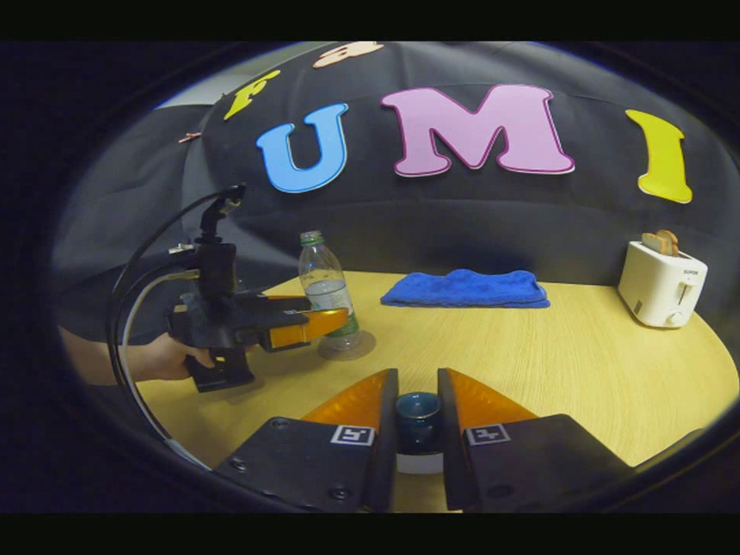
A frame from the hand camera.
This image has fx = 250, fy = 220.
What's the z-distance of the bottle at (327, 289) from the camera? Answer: 0.343 m.
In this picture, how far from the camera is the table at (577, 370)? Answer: 0.225 m.
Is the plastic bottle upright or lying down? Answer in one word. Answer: Upright
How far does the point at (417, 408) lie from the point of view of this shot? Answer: 0.097 m.
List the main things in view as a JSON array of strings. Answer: ["bottle", "blue towel", "toaster", "bread", "small dark blue cup", "table", "grippers", "hand", "colourful letters", "black cloth backdrop"]
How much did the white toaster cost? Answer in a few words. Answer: Can't tell from the photo.
